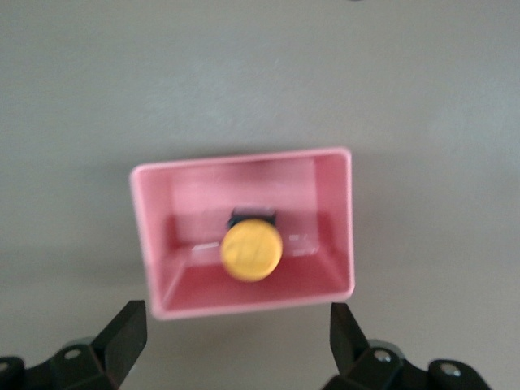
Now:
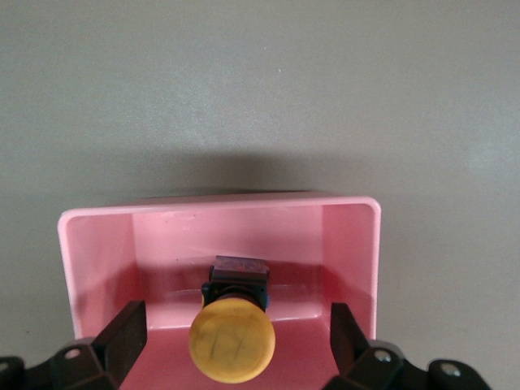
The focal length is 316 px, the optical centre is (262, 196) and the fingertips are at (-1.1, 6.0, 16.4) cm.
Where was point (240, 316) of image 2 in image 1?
[257, 230]
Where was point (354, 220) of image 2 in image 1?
[332, 169]
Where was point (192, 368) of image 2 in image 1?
[222, 286]
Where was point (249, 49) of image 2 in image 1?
[253, 46]
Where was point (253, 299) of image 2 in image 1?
[265, 220]
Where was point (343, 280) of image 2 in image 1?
[329, 219]
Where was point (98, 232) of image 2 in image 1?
[155, 183]
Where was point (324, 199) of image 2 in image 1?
[309, 151]
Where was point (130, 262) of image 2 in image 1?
[172, 214]
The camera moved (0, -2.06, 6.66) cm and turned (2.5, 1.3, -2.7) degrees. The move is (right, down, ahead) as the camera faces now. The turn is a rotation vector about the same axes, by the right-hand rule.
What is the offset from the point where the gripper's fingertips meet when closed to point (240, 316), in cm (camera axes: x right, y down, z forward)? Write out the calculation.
In image 1: (257, 230)
Lens distortion: small
Corrected for the turn = (257, 230) rotated by (-2.5, -1.3, 2.7) degrees = (248, 244)
Disparity in y = 244 − 316 = -72 px
Pixels from centre = 244 − 196 = 48 px
Depth = (focal length × move down − pixels from centre × move ahead) ÷ disparity = (316 × (-2.06) − 48 × 6.66) ÷ (-72) = (-650.96 − 319.68) ÷ (-72) = -970.64 ÷ (-72) = 13.5 cm
Right of the camera = (x − centre x) × depth ÷ focal length = (240 − 262) × 13.5 ÷ 316 = -0.9 cm
Down from the camera = (y − centre y) × depth ÷ focal length = (316 − 196) × 13.5 ÷ 316 = 5.1 cm
From the fingertips = (right, down, depth) − fingertips = (-0.9, 5.1, 13.5) − (-1.1, 6.0, 16.4) = (0.2, -0.9, -2.9) cm
If I closed now, would that point be between the fingertips? maybe
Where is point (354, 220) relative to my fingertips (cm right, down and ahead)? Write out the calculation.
In image 1: (332, 169)
Lens distortion: small
Corrected for the turn = (332, 169) rotated by (-2.5, -1.3, 2.7) degrees = (325, 186)
Disparity in y = 186 − 220 = -34 px
Pixels from centre = 186 − 196 = -10 px
Depth = (focal length × move down − pixels from centre × move ahead) ÷ disparity = (316 × (-2.06) − (-10) × 6.66) ÷ (-34) = (-650.96 − (-66.6)) ÷ (-34) = -584.36 ÷ (-34) = 17.2 cm
Right of the camera = (x − centre x) × depth ÷ focal length = (354 − 262) × 17.2 ÷ 316 = 5.0 cm
Down from the camera = (y − centre y) × depth ÷ focal length = (220 − 196) × 17.2 ÷ 316 = 1.3 cm
From the fingertips = (right, down, depth) − fingertips = (5.0, 1.3, 17.2) − (-1.1, 6.0, 16.4) = (6.1, -4.7, 0.8) cm
If I closed now, would that point be between the fingertips? no
